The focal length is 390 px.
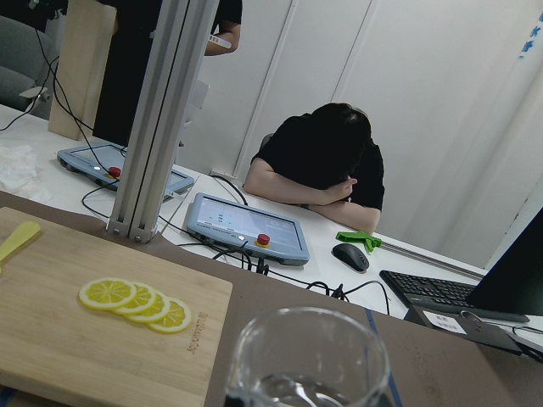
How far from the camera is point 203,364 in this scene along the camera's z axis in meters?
0.402

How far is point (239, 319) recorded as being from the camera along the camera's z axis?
515 millimetres

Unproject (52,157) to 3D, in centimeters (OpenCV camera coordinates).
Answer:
(-56.6, -11.5, 100.7)

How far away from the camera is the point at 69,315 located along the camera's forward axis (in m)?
0.399

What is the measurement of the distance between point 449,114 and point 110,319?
8.064 feet

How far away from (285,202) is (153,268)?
77.6cm

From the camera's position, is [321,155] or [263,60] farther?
[263,60]

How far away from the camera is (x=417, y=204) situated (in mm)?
2602

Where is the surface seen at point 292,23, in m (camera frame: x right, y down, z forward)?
(0.113, -1.020, 2.235)

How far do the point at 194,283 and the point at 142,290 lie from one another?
0.082 meters

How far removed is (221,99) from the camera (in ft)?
7.775

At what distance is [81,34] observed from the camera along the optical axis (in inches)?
42.25

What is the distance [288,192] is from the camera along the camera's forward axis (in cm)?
124.0

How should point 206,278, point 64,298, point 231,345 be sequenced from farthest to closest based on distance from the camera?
1. point 206,278
2. point 231,345
3. point 64,298

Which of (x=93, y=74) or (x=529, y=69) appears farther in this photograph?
(x=529, y=69)

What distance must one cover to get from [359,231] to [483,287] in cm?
54.3

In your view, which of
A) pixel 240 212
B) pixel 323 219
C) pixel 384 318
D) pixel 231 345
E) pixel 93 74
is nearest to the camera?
pixel 231 345

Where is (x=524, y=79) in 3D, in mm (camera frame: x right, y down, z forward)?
(1318, -643, 2042)

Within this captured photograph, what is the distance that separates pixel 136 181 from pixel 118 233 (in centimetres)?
8.8

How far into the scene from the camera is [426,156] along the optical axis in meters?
2.501

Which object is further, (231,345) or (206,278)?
(206,278)

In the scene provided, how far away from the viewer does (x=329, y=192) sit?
124.4 centimetres

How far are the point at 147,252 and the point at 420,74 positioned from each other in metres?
2.231
